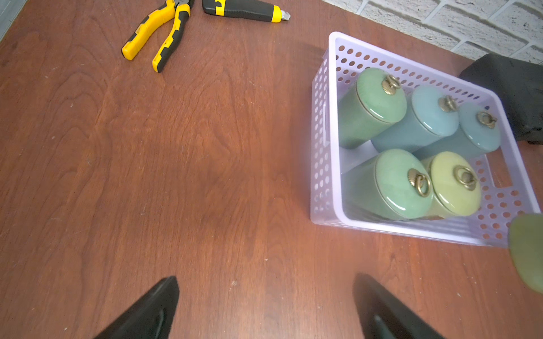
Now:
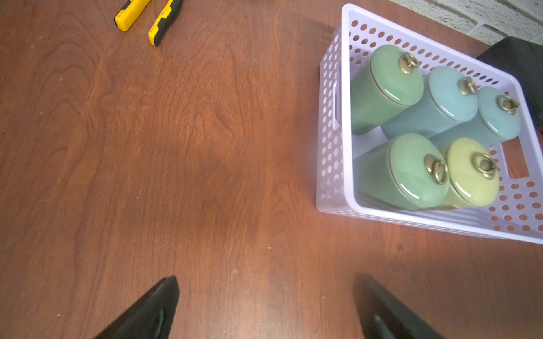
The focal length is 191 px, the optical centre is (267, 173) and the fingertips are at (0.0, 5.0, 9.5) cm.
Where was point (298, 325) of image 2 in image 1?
[295, 335]
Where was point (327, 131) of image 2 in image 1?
[319, 147]
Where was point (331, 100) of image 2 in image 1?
[322, 118]
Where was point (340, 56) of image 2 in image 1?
[328, 79]
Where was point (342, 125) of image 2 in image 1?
[330, 143]
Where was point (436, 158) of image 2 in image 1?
[418, 173]
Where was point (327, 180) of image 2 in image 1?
[319, 194]
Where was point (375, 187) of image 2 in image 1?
[364, 199]
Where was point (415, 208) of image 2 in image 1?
[404, 219]
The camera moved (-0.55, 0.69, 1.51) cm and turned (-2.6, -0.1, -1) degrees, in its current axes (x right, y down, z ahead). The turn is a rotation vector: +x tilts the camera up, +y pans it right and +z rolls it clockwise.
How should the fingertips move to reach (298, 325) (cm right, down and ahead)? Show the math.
Same point in image 1: (295, 335)
Lens distortion: small
With the camera's turn undone = (295, 335) rotated by (2.6, 0.1, 1) degrees = (292, 321)
Shift in x = 292 - 298 = -6 px, too small to triangulate
Estimated depth ~ 21.5 cm
Right of the camera ~ 3.5 cm
Down from the camera ~ 16.1 cm
From the fingertips = (right, down, depth) - fingertips = (3.5, 16.1, 21.5) - (0.0, 5.0, 9.5) = (3.5, 11.1, 12.0) cm
If I closed now, would that point be between the fingertips? no
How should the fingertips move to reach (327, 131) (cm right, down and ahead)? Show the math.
Same point in image 1: (319, 147)
Lens distortion: small
With the camera's turn undone = (319, 147) rotated by (2.6, 0.1, 1) degrees = (320, 139)
Shift in y = 139 - 131 = 8 px, too small to triangulate
Estimated depth ~ 24.7 cm
Right of the camera ~ 7.8 cm
Down from the camera ~ -5.1 cm
From the fingertips = (right, down, depth) - fingertips = (7.8, -5.1, 24.7) - (0.0, 5.0, 9.5) = (7.8, -10.1, 15.2) cm
If I closed now, would that point be between the fingertips? no
